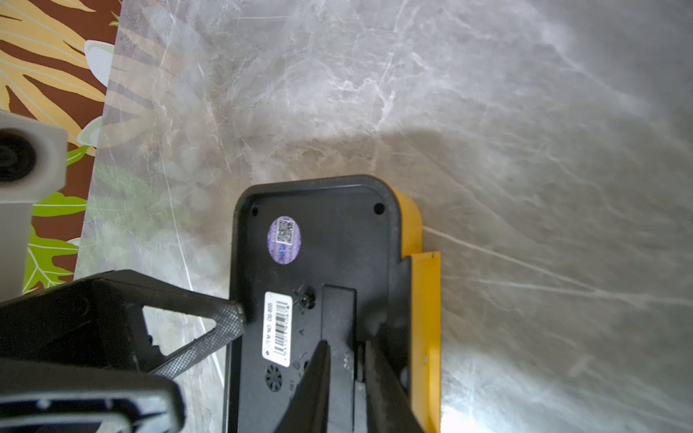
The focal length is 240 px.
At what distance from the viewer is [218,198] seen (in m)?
0.217

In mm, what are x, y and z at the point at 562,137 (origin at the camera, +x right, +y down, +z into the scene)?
(92, -31, 103)

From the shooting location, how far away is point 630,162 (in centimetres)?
9.3

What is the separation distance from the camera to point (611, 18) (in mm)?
98

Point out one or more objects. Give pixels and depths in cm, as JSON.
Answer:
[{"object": "rectangular battery cover", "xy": [339, 314], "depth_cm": 10.3}]

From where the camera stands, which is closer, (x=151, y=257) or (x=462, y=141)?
(x=462, y=141)

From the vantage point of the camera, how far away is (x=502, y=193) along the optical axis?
0.369 feet

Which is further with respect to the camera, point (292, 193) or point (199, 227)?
point (199, 227)

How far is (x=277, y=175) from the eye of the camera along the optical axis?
183mm

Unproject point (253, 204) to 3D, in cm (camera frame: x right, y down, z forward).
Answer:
(-5.1, -0.6, 13.7)

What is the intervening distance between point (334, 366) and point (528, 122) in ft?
0.430

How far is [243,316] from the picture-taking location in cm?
12.9

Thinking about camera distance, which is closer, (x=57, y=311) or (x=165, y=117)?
(x=57, y=311)

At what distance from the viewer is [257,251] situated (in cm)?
13.3

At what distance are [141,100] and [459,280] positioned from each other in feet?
1.324

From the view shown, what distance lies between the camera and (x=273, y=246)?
127mm

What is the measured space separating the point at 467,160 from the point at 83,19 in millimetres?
597

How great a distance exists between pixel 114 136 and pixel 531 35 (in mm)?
474
